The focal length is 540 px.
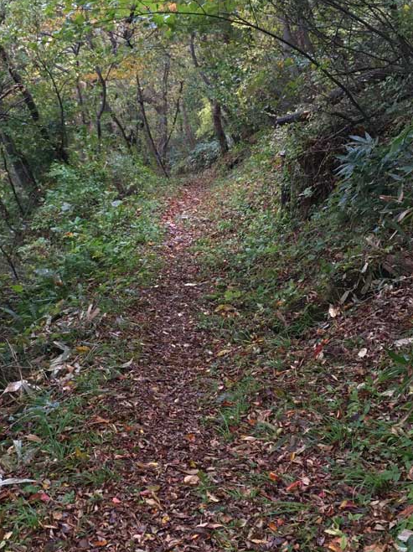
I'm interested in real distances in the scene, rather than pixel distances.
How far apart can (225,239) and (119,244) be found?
5.82ft

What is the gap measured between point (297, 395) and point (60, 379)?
212 cm

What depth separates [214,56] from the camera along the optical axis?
11.4 metres

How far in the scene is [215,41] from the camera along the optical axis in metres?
7.97

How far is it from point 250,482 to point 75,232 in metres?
6.48

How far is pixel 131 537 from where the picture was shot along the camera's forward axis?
126 inches

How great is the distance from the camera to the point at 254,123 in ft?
57.0

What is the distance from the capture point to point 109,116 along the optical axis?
21.7 m

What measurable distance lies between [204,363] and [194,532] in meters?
2.10

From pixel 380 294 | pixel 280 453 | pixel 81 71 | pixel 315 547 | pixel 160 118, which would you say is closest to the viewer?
pixel 315 547

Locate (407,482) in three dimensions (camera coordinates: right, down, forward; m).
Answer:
(1.14, 1.18, 3.14)

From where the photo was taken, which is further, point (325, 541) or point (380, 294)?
point (380, 294)

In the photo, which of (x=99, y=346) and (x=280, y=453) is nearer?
(x=280, y=453)

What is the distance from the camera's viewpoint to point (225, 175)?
1721 centimetres

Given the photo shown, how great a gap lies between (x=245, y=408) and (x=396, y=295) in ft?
5.47

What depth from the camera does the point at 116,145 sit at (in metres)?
18.6

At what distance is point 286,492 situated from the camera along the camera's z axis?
3405 mm

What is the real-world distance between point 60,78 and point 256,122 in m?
7.33

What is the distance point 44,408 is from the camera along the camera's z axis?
14.2 ft

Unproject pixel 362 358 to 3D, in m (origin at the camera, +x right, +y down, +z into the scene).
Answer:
(1.24, 0.66, 4.40)

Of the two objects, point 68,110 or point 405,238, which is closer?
point 405,238

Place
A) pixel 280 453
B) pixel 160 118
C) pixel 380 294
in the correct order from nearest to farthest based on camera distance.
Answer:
pixel 280 453, pixel 380 294, pixel 160 118

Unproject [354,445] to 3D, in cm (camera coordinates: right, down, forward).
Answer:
(96, 111, 358)
